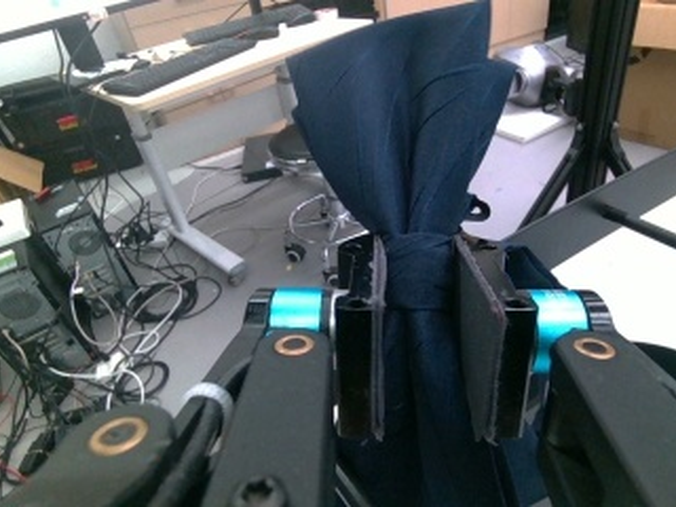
How far is pixel column 60, row 218 beyond pixel column 425, row 89 as seen from the camera? No need to be exact. -> 4 feet more distance.
How far is pixel column 577, row 47 beyond pixel column 370, row 64 as seen from the camera? No need to be exact. -> 9 feet more distance.
How far is pixel column 243, row 284 beyond pixel column 7, row 421 as seen from the camera? No need to be exact. -> 1 foot more distance.
